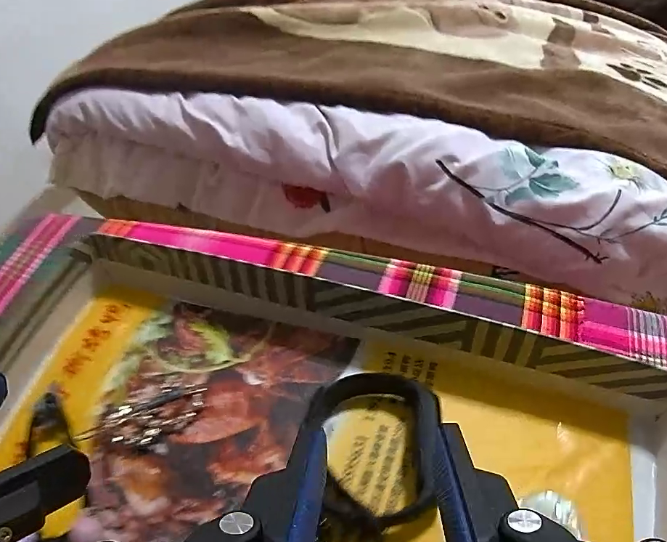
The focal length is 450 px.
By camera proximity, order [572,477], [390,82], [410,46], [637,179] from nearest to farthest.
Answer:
[572,477] < [637,179] < [390,82] < [410,46]

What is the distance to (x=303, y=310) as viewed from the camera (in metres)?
0.208

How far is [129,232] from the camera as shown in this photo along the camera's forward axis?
290 millimetres

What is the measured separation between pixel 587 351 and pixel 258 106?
1.580ft

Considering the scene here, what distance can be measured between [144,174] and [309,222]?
26.7 centimetres

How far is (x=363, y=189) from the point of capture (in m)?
0.473

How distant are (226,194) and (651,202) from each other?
0.507 meters

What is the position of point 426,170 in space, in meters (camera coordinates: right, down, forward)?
(0.093, -0.104, 0.442)

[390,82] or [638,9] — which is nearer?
[390,82]

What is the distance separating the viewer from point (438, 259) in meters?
0.475

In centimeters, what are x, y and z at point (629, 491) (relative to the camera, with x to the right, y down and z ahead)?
(12.4, 9.0, 14.0)

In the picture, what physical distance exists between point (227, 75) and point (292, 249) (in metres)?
0.422

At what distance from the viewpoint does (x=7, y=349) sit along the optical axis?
192 mm

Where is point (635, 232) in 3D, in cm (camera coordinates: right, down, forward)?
(29.1, -4.6, 36.3)

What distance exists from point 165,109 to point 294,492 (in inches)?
22.80

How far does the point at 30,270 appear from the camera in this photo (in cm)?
27.9

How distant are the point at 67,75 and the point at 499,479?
826 millimetres

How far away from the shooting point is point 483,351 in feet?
0.589

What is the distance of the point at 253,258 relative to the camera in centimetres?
25.7

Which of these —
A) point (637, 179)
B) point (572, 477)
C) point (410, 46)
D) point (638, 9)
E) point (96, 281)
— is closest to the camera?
point (572, 477)

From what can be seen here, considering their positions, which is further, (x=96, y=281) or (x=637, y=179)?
(x=637, y=179)

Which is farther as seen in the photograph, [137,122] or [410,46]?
[410,46]

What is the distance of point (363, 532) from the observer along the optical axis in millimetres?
143
